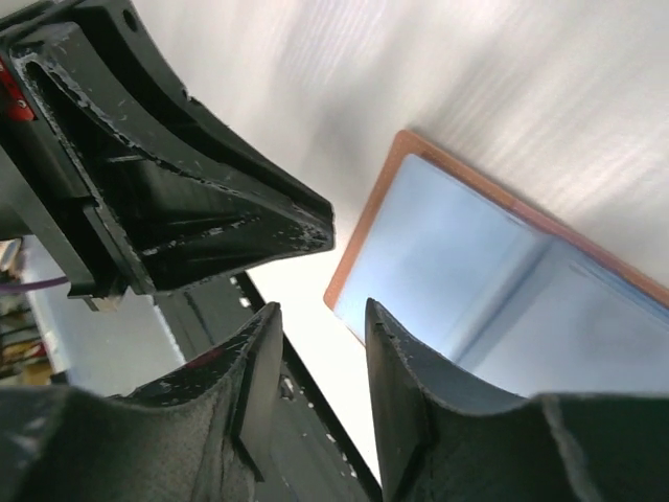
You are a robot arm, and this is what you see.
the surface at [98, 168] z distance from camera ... 14 centimeters
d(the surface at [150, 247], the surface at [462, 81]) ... 14 centimeters
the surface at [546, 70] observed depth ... 14 centimeters
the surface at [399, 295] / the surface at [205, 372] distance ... 12 centimeters
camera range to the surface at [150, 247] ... 16 centimeters
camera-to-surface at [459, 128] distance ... 16 centimeters
